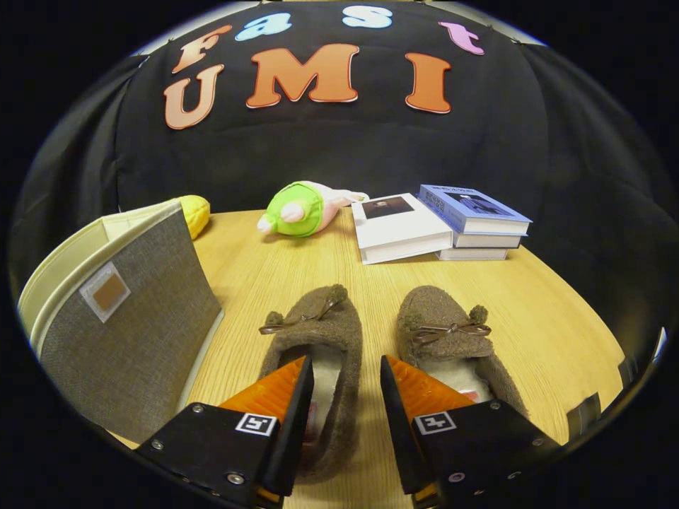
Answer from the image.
Question: Less than 0.7 metres between the lens and the surface at (217, 277)?
[A] Yes
[B] No
Answer: A

Question: Less than 0.3 metres between the lens and the surface at (403, 266)?
[A] No
[B] Yes
Answer: A

Question: Less than 0.53 metres between the lens and the white book at (399, 227)?
[A] Yes
[B] No
Answer: A

